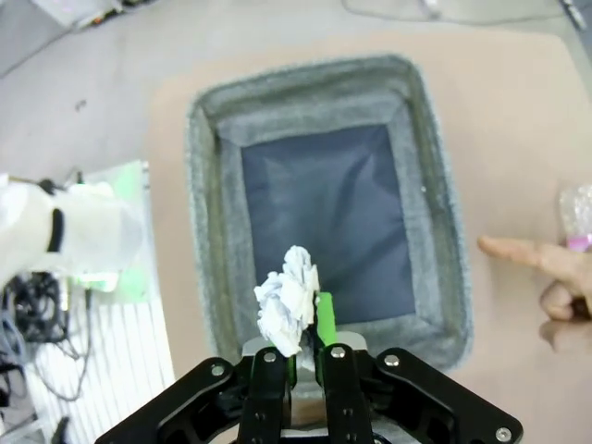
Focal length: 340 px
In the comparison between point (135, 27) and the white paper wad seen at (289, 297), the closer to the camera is the white paper wad seen at (289, 297).
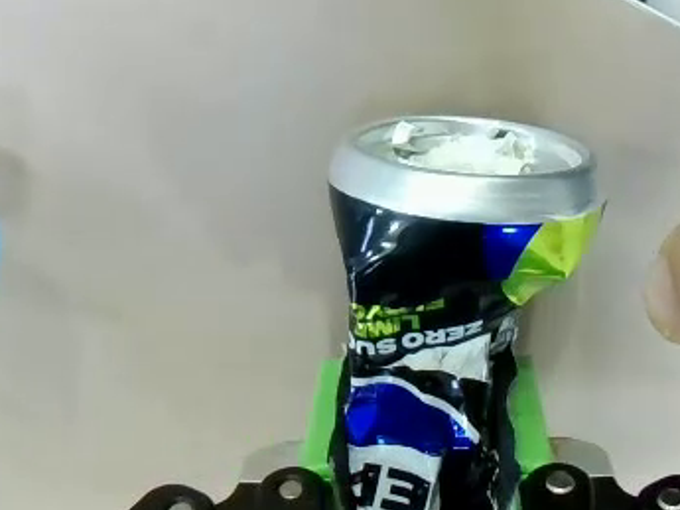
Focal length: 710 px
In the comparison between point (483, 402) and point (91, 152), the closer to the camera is point (483, 402).
